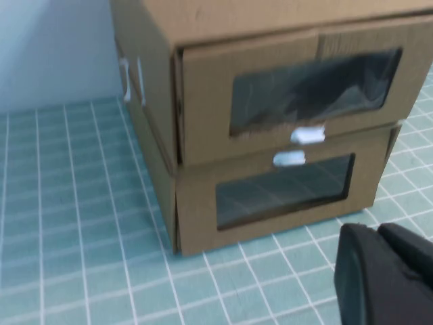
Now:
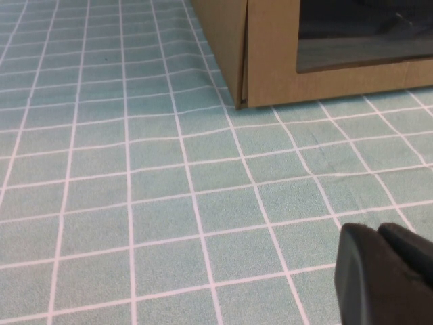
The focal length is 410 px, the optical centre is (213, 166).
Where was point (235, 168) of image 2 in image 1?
[174, 322]
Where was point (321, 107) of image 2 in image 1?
[239, 246]
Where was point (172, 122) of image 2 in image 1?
[122, 272]
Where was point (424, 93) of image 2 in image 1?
[315, 226]
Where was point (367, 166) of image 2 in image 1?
[270, 310]
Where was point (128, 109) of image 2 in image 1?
[84, 260]
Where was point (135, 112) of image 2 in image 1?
[90, 263]
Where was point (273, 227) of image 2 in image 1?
out of view
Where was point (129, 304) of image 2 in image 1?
out of view
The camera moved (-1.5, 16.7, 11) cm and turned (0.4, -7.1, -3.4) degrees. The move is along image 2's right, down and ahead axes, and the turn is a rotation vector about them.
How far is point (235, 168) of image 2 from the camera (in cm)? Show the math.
Same point in image 1: (174, 322)
Lens distortion: small
Corrected for the turn = (174, 322) rotated by (-0.4, 7.1, 3.4) degrees = (216, 323)
Parallax in y = 323 - 168 = 155 px
Pixels from centre = 323 - 166 = 157 px
Depth = (focal length * move down - pixels from centre * move ahead) / parallax = (410 * 16.7 - 157 * 11) / 155 = (6847 - 1727) / 155 = 5120 / 155 = 33.0 cm
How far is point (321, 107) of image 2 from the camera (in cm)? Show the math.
Same point in image 1: (239, 246)
Lens distortion: small
Corrected for the turn = (239, 246) rotated by (-0.4, 7.1, 3.4) degrees = (286, 253)
Parallax in y = 253 - 107 = 146 px
Pixels from centre = 253 - 166 = 87 px
Depth = (focal length * move down - pixels from centre * move ahead) / parallax = (410 * 16.7 - 87 * 11) / 146 = (6847 - 957) / 146 = 5890 / 146 = 40.3 cm
